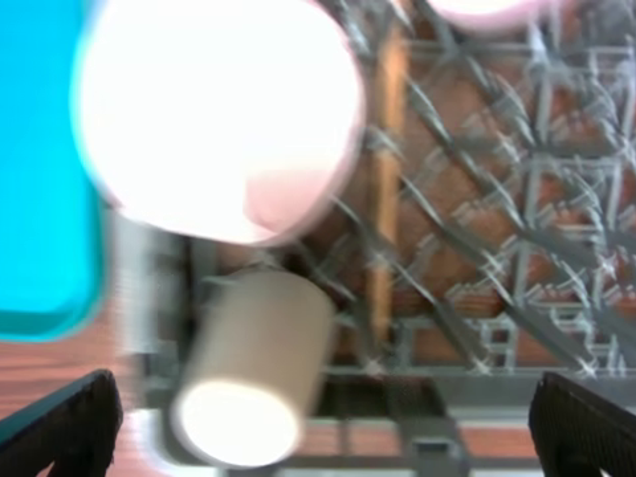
Measure the straight-line distance from the surface at (455, 394) to the surface at (574, 154). (in centimetres) Format: JSON
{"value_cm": 16.5}
Measure the straight-line distance from the surface at (496, 223) to the surface at (482, 414). (in centimetres) Format: JSON
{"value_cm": 11.5}
Measure the straight-line distance from the surface at (314, 52) to the surface at (607, 406). (in centimetres) Format: JSON
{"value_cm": 14.4}
Camera distance of the surface at (455, 394) (centimetres)? Format: JSON
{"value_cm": 26.8}
Tell me: the surface at (574, 154) or the surface at (314, 52), which is nearer the camera? Format: JSON
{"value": "surface at (314, 52)"}
Along the viewing direction, how far away is the surface at (493, 321) (centimetres)? Format: JSON
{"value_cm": 28.4}
